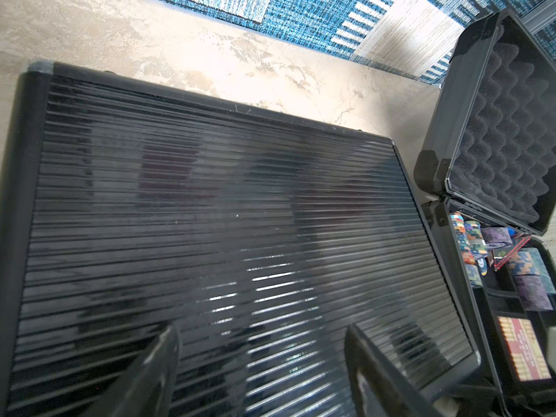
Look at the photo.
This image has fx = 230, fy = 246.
depth at pixel (308, 370) (mm) ... 118
pixel (521, 95) depth estimate (mm) ... 338
pixel (51, 36) z-depth (mm) ... 158
pixel (234, 321) camera range (mm) ... 105
range to pixel (427, 271) (mm) ... 204
dist pixel (229, 341) to pixel (51, 36) (mm) ... 235
deeper of pixel (503, 53) and pixel (229, 341) ... pixel (503, 53)
